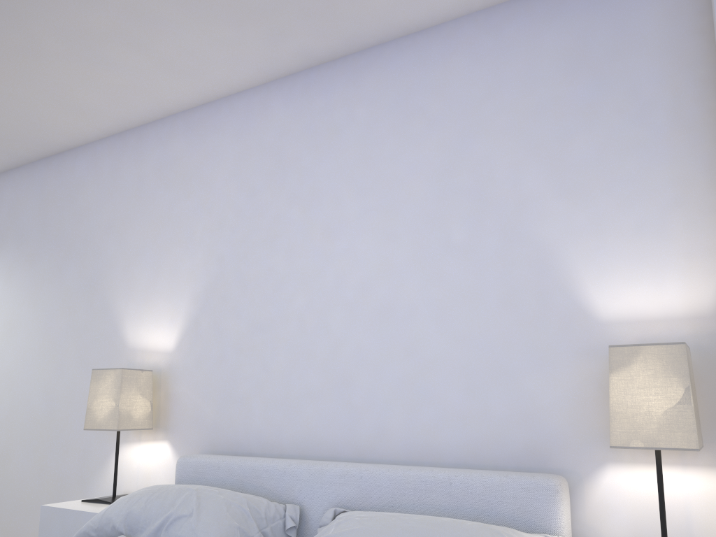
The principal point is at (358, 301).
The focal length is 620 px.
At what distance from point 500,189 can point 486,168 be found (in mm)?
104

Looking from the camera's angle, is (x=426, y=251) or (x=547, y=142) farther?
(x=426, y=251)

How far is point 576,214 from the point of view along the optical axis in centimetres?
205

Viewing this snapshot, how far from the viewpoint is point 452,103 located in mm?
2354

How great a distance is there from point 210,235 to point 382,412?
123 centimetres

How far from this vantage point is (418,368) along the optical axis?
2.27 metres

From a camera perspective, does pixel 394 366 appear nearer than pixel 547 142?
No

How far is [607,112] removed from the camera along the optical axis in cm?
204

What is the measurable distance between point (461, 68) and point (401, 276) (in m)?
0.82

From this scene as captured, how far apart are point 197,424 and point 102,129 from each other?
68.1 inches

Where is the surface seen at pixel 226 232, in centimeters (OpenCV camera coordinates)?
(-61, -32, 287)

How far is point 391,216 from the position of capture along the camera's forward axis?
7.94 feet

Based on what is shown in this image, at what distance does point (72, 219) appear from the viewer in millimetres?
3521

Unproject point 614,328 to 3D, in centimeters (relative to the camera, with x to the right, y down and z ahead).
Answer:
(80, 9, 194)

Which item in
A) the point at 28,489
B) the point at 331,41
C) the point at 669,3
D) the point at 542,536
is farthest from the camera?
the point at 28,489

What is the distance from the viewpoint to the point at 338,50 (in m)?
2.62

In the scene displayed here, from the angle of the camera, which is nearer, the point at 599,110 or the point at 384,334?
the point at 599,110

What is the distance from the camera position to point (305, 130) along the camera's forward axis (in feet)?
8.91

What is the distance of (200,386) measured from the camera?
2.82 meters

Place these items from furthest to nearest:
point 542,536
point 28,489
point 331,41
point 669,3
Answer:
1. point 28,489
2. point 331,41
3. point 669,3
4. point 542,536

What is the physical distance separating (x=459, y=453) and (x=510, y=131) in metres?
1.15

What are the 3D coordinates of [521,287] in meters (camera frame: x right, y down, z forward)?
(0.56, -0.05, 2.11)

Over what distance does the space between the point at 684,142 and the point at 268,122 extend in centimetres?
173
